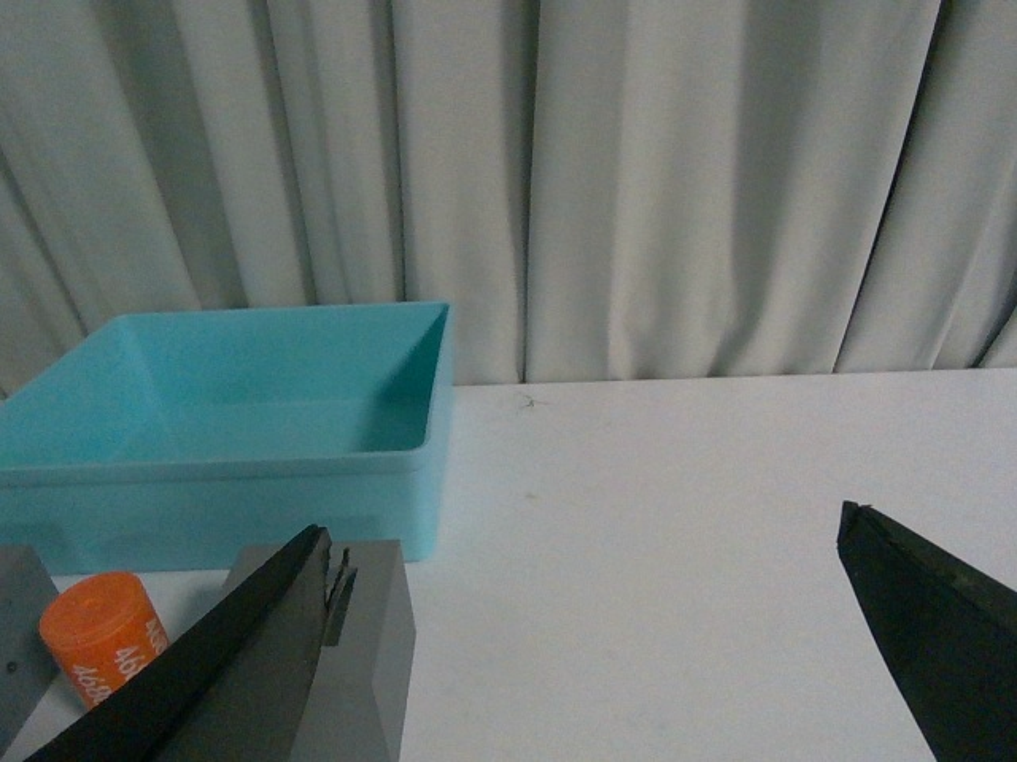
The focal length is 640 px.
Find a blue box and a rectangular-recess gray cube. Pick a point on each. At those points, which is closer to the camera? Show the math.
Blue box: at (185, 440), depth ≈ 58.0 cm
Rectangular-recess gray cube: at (26, 586), depth ≈ 35.0 cm
Depths: 35.0 < 58.0
Closer to the camera: rectangular-recess gray cube
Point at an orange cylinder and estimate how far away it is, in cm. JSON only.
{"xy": [100, 627], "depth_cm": 30.7}
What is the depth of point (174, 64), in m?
0.495
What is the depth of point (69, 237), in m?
0.553
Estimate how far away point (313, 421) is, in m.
0.601
